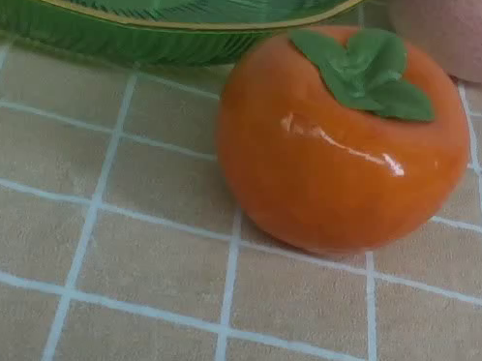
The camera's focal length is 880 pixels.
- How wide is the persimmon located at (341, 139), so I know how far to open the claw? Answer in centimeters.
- Just about 8.2 centimeters.
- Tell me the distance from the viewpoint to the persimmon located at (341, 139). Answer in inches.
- The camera is 10.2 inches from the persimmon located at (341, 139).
